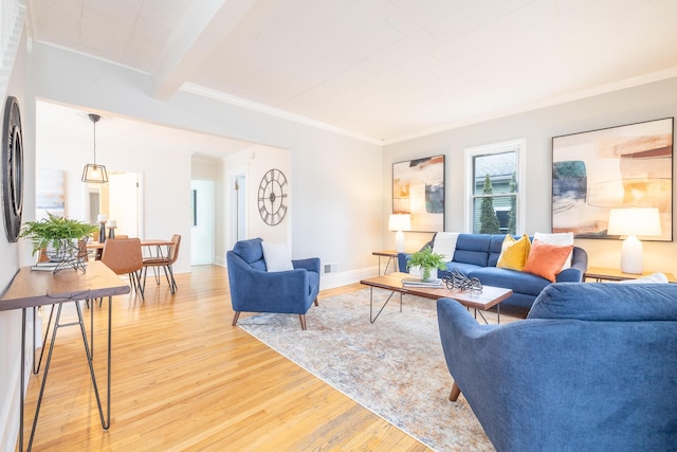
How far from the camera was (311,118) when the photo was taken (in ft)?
14.1

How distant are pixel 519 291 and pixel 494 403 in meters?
2.53

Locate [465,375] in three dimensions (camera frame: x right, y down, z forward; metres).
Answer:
(0.58, 0.68, 1.34)

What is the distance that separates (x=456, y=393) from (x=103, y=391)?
7.27ft

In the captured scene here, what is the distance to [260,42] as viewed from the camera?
246cm

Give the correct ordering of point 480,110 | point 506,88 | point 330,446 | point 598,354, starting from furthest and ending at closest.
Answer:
point 480,110
point 506,88
point 330,446
point 598,354

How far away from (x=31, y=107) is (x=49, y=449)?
96.3 inches

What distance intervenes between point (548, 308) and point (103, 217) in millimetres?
5224

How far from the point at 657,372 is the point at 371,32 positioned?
101 inches

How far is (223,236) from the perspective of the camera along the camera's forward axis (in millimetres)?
6777

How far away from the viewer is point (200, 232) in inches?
283

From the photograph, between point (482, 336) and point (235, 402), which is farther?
point (235, 402)

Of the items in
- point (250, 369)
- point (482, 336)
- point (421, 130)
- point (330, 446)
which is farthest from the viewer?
point (421, 130)

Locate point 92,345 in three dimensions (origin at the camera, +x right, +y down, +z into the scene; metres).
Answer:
(-1.95, 0.95, 2.34)

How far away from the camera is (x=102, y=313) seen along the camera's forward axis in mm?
3398

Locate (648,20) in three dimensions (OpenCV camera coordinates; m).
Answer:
(2.34, -1.55, 2.22)

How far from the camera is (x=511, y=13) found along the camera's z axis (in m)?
2.13

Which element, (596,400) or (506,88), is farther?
(506,88)

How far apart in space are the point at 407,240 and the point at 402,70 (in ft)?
9.92

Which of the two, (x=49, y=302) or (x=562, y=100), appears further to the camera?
(x=562, y=100)

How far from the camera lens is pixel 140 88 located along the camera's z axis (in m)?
2.87

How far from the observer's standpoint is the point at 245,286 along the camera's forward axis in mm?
2914

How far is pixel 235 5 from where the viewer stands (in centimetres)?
171
